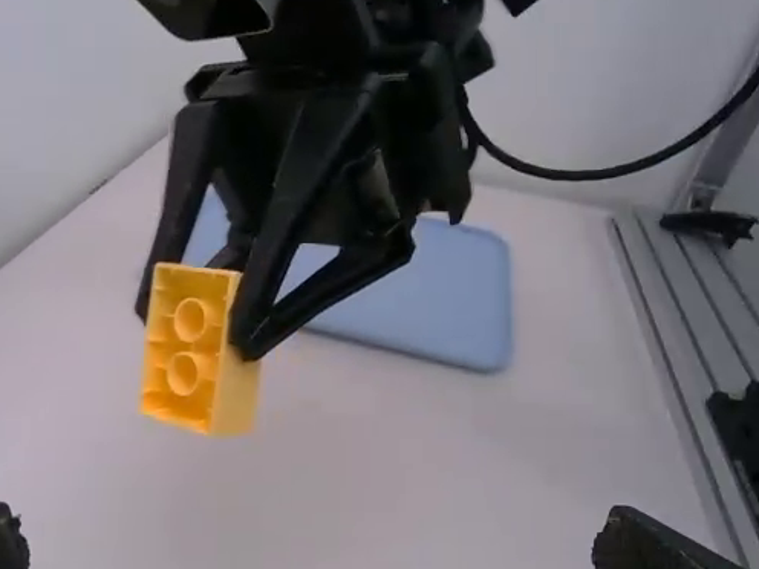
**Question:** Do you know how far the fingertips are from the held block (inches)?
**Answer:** Approximately 3.6 inches.

